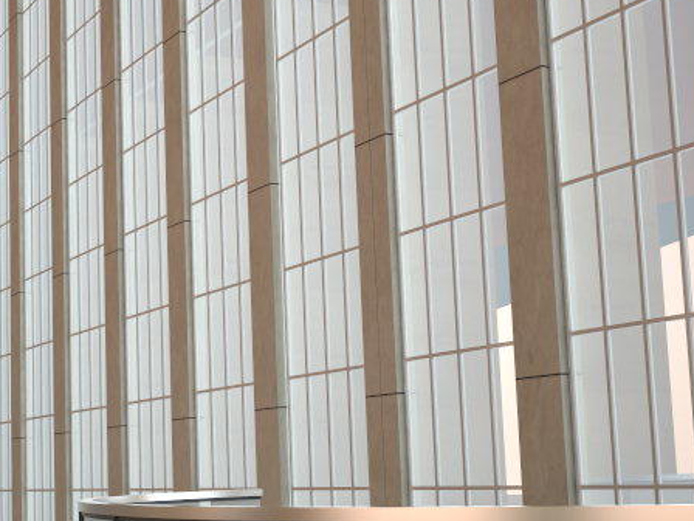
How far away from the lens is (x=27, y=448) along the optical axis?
32.1 meters

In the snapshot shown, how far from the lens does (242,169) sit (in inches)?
894

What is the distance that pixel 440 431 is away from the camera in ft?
57.4

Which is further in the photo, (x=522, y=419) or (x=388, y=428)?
(x=388, y=428)

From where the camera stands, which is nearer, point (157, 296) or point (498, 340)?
point (498, 340)

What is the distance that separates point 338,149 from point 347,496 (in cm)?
497

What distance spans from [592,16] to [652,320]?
3.48 m

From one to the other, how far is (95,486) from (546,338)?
15052 mm

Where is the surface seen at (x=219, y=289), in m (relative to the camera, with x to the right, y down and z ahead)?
(-2.18, 0.49, 23.22)

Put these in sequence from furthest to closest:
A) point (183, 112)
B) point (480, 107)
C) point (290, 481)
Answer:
1. point (183, 112)
2. point (290, 481)
3. point (480, 107)

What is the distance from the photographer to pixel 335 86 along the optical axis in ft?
65.9

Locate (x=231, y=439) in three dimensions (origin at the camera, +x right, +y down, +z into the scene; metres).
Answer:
(-1.92, 2.97, 22.65)

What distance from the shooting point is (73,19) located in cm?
3042

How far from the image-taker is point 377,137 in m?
18.8

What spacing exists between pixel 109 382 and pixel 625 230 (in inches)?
587

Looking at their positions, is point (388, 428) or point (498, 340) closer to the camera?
point (498, 340)

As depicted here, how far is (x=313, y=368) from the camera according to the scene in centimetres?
2037

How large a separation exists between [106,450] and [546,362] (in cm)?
1430

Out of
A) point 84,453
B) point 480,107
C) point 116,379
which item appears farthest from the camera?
point 84,453

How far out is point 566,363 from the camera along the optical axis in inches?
605

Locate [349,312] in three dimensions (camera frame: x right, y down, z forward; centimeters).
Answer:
(2, 74, 1955)

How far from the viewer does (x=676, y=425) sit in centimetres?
1399

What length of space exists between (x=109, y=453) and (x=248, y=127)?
8308 millimetres
